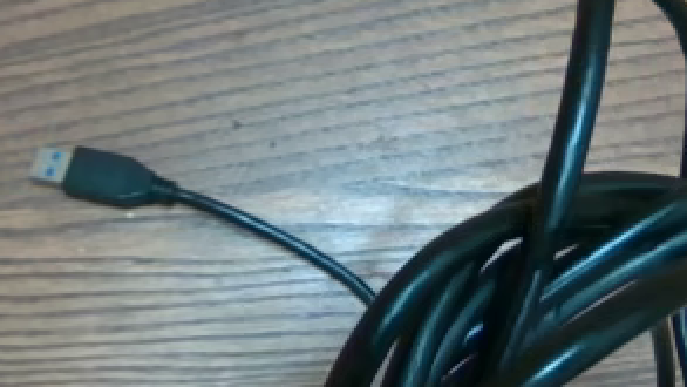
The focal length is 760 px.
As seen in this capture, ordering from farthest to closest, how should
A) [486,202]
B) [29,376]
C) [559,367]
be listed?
[486,202] > [29,376] > [559,367]

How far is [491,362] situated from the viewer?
9.8 cm

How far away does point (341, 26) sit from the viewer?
0.280m

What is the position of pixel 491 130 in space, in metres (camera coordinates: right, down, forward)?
(0.053, -0.022, 0.273)

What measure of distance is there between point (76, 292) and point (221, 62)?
94mm

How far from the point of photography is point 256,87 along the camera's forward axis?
0.272 m

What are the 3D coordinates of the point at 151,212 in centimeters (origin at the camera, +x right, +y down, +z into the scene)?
(-6.5, 0.7, 25.9)

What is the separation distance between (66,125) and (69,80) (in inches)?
0.64

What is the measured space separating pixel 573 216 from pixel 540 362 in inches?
0.92

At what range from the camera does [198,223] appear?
259mm

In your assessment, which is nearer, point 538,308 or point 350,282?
point 538,308

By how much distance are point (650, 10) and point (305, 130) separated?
0.138 meters

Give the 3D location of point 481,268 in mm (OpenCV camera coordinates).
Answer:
(19, 11, 107)

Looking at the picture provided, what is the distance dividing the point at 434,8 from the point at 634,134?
86 millimetres

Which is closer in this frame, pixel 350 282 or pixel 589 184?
pixel 589 184

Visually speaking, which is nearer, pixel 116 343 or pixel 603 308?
pixel 603 308

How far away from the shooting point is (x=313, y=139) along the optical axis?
0.881 feet

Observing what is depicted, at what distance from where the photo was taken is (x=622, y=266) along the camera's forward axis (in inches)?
3.93

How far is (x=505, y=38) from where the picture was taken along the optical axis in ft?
0.927

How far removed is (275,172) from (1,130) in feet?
0.310

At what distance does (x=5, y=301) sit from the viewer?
0.816ft

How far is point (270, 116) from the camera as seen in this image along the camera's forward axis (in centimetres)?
27.0

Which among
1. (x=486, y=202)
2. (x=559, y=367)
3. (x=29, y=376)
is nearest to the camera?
(x=559, y=367)
